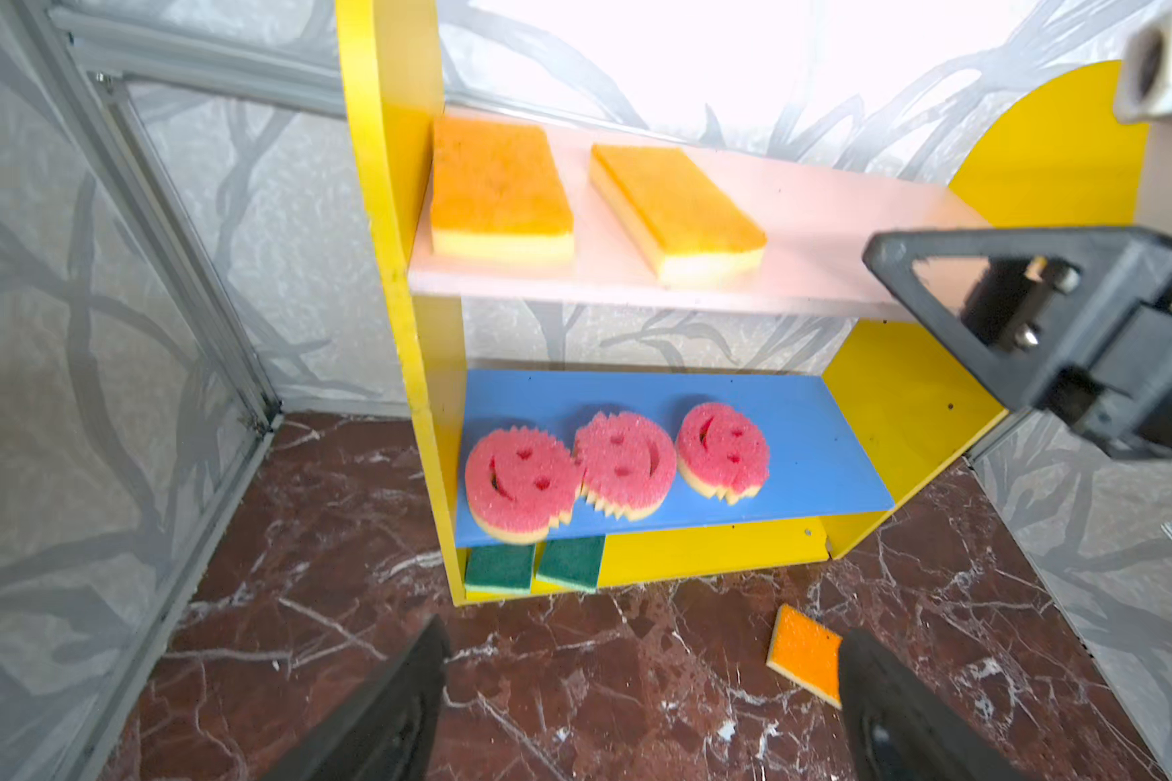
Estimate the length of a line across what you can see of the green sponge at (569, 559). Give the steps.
Physical size: about 6.7 cm
Edge pixels: (543, 555), (600, 565)
Apparent size = sqrt((600 - 543)^2 + (565 - 555)^2) = 58 px
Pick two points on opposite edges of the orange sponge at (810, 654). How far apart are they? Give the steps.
Physical size: about 7.1 cm
Edge pixels: (795, 682), (826, 629)
Apparent size = sqrt((826 - 795)^2 + (682 - 629)^2) = 61 px
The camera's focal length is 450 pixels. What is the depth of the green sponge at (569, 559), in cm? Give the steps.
Distance from the camera = focal length * physical size / apparent size = 450 * 6.7 / 58 = 52.0 cm
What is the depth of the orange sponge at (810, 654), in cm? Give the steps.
Distance from the camera = focal length * physical size / apparent size = 450 * 7.1 / 61 = 52.4 cm
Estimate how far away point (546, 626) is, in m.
0.507
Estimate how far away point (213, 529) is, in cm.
51.0
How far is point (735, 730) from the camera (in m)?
0.483
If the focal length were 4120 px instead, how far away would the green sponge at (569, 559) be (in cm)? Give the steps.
Distance from the camera = focal length * physical size / apparent size = 4120 * 6.7 / 58 = 475.9 cm
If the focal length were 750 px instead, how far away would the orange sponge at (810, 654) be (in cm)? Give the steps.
Distance from the camera = focal length * physical size / apparent size = 750 * 7.1 / 61 = 87.3 cm
